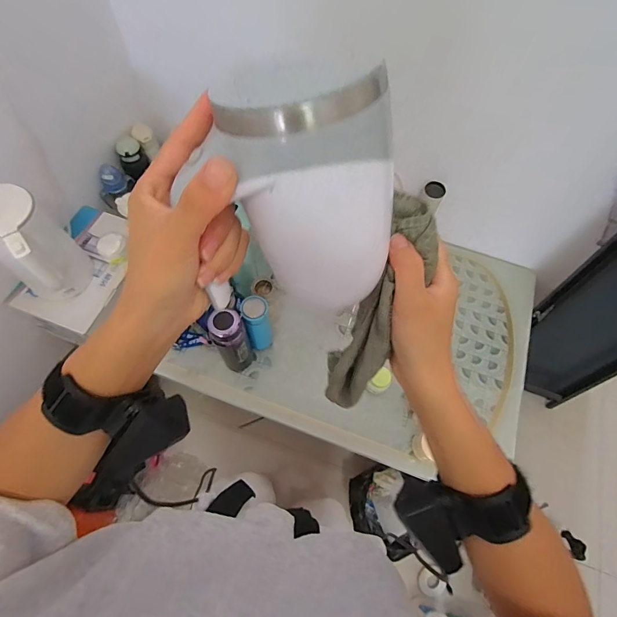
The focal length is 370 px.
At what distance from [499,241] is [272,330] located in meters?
0.69

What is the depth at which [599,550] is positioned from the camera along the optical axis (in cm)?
119.6

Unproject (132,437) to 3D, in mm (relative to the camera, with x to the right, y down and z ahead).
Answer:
(-482, 354, 1025)

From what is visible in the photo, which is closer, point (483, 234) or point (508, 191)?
point (508, 191)

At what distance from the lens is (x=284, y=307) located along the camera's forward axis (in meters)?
1.04

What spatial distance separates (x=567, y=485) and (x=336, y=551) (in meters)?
1.39

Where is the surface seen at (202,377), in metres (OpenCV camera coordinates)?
(-0.281, 0.183, 0.986)

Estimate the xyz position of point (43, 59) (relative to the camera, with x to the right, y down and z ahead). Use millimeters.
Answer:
(-552, -519, 780)

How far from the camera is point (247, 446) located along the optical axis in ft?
5.01

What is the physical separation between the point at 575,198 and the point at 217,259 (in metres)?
1.00

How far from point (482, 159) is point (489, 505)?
911mm

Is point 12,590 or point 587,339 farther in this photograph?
point 587,339

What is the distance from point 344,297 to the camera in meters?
0.25

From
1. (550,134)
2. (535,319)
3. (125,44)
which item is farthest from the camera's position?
(535,319)

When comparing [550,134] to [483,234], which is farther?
[483,234]

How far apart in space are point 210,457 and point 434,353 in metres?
1.40

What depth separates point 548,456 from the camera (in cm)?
138.4

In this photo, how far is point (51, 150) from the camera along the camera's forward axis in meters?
0.85

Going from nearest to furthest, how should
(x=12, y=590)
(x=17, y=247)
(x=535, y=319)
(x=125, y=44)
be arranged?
(x=12, y=590) → (x=17, y=247) → (x=125, y=44) → (x=535, y=319)

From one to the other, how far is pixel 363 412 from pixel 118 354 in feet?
2.68

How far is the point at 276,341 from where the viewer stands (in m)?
1.04

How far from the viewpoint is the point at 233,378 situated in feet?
3.21

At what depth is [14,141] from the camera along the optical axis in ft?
2.54
